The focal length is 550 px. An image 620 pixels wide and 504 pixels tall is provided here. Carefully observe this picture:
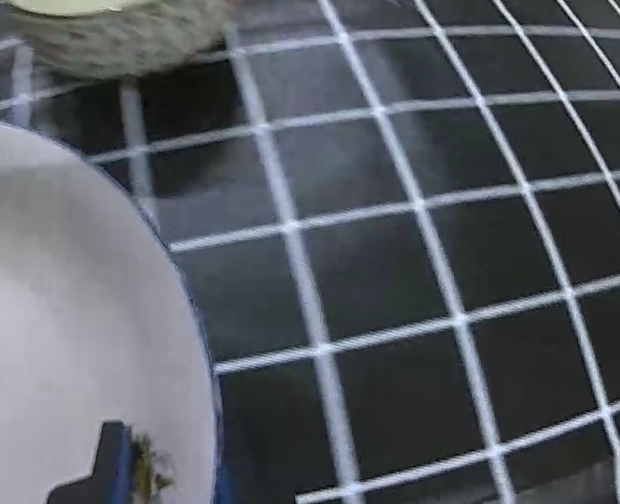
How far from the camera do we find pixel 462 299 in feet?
0.65

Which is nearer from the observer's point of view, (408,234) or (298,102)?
(408,234)

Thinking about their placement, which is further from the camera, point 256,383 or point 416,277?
point 416,277

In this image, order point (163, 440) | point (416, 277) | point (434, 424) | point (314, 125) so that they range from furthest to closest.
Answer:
1. point (314, 125)
2. point (416, 277)
3. point (434, 424)
4. point (163, 440)

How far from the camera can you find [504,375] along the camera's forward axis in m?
0.18

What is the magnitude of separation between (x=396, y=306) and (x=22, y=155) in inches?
5.20

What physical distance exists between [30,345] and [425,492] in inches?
5.15

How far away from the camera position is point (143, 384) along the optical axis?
0.12 m

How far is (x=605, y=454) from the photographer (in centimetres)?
17.5

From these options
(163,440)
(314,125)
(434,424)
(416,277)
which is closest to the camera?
(163,440)

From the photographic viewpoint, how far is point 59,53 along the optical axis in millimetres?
190

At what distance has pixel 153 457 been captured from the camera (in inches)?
4.30

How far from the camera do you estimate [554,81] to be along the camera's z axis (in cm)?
25.6

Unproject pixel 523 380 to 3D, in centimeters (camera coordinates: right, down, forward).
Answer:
(8.0, 4.4, 18.5)

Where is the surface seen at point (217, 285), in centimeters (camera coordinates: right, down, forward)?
(-3.3, 1.2, 19.1)

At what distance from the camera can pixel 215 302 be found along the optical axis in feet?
0.62

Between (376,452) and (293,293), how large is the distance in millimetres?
62

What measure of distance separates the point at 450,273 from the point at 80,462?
144 mm

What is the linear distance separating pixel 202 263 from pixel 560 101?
196mm

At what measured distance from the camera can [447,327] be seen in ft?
0.63

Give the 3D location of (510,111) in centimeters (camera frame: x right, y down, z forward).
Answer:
(9.8, -6.6, 24.3)

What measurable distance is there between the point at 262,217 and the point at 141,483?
0.383 ft

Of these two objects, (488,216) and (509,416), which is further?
(488,216)
